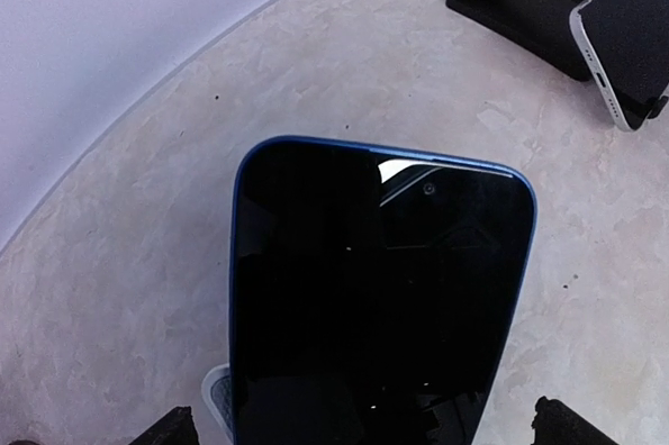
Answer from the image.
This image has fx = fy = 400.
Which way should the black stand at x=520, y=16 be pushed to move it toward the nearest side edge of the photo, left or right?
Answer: right
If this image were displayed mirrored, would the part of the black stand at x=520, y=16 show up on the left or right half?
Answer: left
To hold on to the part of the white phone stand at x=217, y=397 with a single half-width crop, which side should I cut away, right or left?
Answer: right
